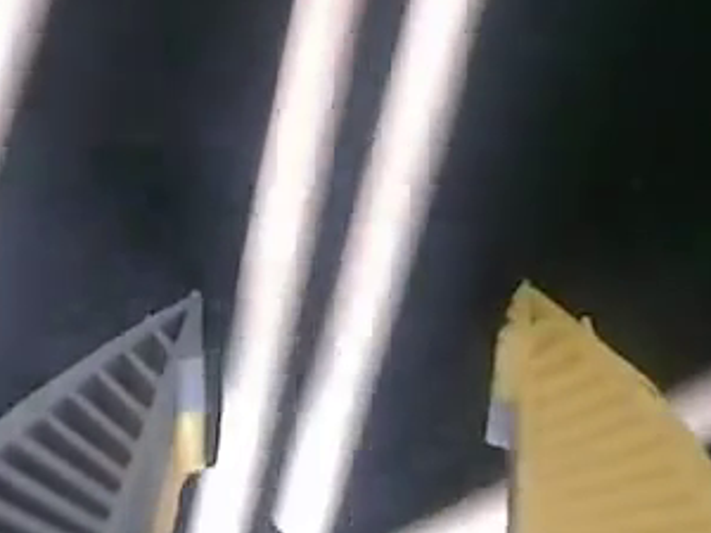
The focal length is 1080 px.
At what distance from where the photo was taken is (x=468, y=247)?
13.5 centimetres

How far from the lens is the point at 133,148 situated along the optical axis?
126 millimetres

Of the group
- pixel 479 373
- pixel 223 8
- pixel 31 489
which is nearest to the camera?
pixel 31 489

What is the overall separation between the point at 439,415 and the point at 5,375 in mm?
57

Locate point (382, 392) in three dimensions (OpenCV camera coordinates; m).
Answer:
(0.004, 0.017, 0.145)

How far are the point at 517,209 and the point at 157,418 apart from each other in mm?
51

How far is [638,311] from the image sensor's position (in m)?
0.140

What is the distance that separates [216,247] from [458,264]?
0.030 meters

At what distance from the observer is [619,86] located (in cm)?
12.5

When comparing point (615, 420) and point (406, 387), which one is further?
point (406, 387)

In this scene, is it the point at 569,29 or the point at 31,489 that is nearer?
the point at 31,489

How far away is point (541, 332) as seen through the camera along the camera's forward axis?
122 mm

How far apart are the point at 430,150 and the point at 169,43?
0.033 meters

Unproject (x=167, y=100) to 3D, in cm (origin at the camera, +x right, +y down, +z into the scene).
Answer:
(-2.2, -1.9, 12.4)

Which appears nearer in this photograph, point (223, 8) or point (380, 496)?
point (223, 8)

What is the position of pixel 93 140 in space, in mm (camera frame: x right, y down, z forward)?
(-31, -15, 126)

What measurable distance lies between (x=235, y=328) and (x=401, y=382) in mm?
23

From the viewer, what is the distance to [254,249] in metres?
0.133

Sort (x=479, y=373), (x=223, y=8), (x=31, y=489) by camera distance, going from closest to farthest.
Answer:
(x=31, y=489), (x=223, y=8), (x=479, y=373)

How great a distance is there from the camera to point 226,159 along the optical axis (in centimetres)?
12.8

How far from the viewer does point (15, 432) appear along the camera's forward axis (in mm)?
103

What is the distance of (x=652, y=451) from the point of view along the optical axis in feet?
0.340

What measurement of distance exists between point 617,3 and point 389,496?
0.074m
